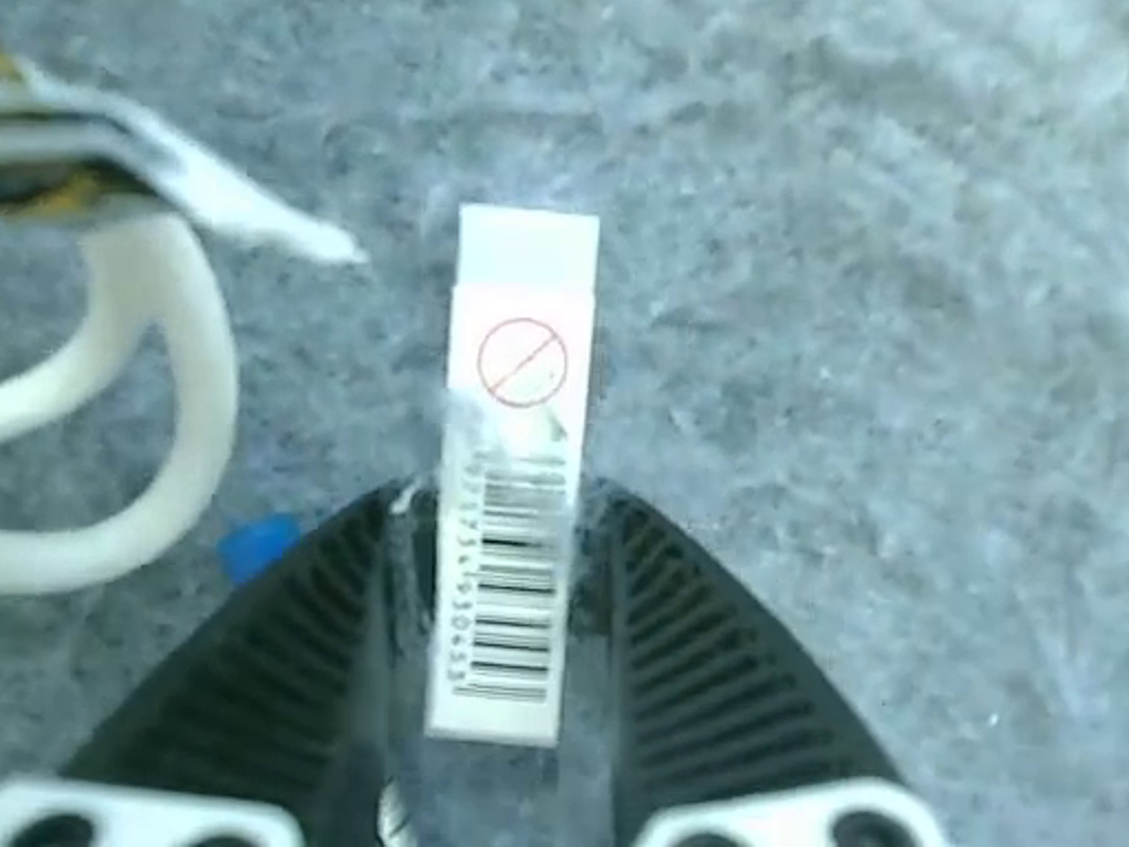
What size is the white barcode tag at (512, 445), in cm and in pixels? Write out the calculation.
Actual span ≈ 6.5 cm
Edges: (490, 740), (530, 212)
Span in pixels = √((530 - 490)² + (740 - 212)²) = 530 px
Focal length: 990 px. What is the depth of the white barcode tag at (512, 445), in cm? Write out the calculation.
Distance = focal length · actual span / span in pixels = 990 · 6.5 / 530 = 12.1 cm
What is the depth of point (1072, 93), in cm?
11.6
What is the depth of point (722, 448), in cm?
12.2
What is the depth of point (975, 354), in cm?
11.9
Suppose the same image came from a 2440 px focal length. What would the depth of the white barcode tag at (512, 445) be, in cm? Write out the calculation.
Distance = focal length · actual span / span in pixels = 2440 · 6.5 / 530 = 29.9 cm
